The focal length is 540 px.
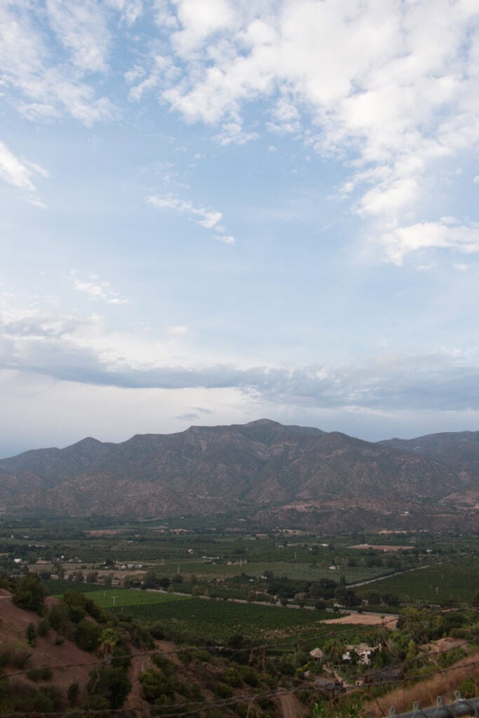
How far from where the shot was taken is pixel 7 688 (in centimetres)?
1606

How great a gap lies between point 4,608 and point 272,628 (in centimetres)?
3165

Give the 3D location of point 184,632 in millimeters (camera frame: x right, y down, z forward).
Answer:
(-4121, 20371, 39812)

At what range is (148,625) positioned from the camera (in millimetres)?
42281

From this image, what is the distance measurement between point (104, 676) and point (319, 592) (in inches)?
2134

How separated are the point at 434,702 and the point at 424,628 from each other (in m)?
28.0

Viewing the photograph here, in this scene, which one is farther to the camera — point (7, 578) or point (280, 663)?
point (280, 663)

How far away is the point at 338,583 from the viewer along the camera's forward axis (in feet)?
245

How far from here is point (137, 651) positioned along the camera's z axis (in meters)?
25.1

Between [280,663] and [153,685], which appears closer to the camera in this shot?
[153,685]

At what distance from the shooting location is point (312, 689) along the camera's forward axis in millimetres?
6570

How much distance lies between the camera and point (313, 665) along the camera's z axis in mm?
31719

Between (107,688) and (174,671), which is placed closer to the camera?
(107,688)

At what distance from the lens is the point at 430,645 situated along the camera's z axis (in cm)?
2503

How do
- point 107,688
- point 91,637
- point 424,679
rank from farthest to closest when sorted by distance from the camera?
point 91,637 → point 107,688 → point 424,679

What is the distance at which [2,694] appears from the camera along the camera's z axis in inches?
617

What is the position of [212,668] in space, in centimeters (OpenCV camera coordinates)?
(-131, 1485, 2567)

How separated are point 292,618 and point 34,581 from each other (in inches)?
1436

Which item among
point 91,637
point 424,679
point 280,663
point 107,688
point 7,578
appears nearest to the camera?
point 424,679

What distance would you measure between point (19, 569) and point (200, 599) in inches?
1153

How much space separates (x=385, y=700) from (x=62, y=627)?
17.7 meters

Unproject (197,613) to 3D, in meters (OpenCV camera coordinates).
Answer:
(-4.24, 25.60, 53.91)

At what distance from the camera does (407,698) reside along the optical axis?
7727 millimetres
